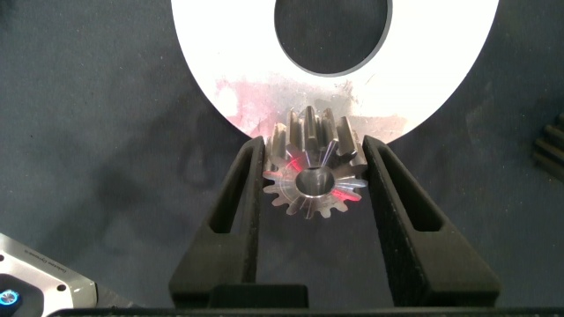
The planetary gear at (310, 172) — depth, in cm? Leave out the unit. 11.0
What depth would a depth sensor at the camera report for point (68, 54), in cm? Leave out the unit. 13.8
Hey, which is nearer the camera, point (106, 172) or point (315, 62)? point (315, 62)
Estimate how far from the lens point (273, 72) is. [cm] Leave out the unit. 13.2
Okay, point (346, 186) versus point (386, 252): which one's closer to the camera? point (386, 252)
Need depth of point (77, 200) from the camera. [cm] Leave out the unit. 18.3
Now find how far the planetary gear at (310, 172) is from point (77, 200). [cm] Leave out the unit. 16.2
